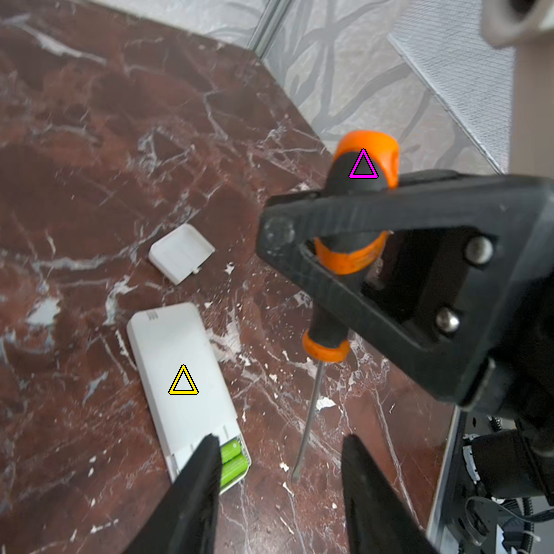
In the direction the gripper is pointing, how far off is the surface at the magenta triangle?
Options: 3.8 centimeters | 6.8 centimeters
3.8 centimeters
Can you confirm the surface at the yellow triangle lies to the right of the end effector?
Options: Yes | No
No
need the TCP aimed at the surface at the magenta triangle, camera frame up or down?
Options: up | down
up
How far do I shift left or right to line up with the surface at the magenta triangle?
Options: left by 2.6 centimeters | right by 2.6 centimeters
right by 2.6 centimeters
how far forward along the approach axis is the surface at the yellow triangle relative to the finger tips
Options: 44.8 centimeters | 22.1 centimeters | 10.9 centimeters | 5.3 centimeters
10.9 centimeters
